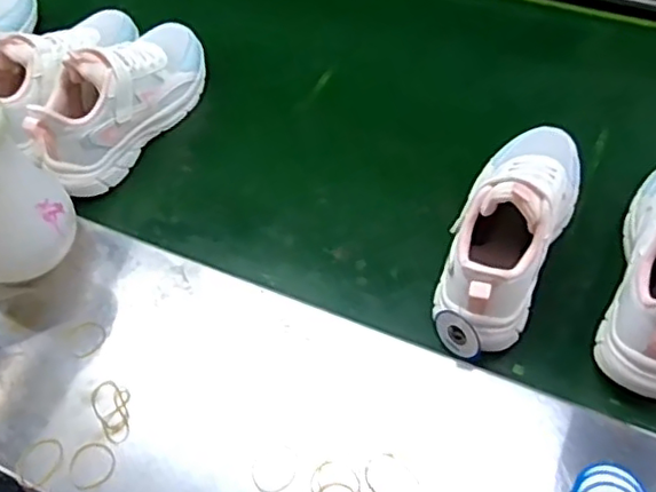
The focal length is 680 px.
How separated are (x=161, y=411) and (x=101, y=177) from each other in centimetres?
28.6

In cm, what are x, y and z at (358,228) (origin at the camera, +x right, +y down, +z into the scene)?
(3.2, -1.8, 69.7)

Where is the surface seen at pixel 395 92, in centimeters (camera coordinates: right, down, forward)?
(8.1, -18.4, 81.2)

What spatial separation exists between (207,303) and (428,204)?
25.2 centimetres

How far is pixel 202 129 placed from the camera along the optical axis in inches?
31.72

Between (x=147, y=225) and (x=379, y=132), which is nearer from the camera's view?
(x=147, y=225)

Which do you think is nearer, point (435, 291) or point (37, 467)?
point (37, 467)

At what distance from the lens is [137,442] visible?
1.783ft

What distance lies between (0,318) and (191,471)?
24.3 cm

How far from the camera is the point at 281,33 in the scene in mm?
930

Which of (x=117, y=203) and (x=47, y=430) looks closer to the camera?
(x=47, y=430)

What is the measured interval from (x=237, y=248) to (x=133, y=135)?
0.183 meters

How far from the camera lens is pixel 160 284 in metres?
0.635

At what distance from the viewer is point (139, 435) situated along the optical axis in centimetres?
54.7

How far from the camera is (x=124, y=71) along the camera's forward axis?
28.66 inches

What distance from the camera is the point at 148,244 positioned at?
0.669 metres

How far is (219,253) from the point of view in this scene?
2.226ft

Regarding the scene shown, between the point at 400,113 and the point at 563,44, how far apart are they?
9.31 inches

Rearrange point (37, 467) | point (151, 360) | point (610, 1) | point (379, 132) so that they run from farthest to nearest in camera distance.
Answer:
point (610, 1)
point (379, 132)
point (151, 360)
point (37, 467)

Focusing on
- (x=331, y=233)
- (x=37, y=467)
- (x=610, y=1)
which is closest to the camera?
(x=37, y=467)

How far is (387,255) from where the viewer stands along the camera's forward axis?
0.673m

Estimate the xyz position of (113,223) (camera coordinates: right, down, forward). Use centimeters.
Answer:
(-22.5, -2.3, 71.3)

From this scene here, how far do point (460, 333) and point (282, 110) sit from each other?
37.1cm
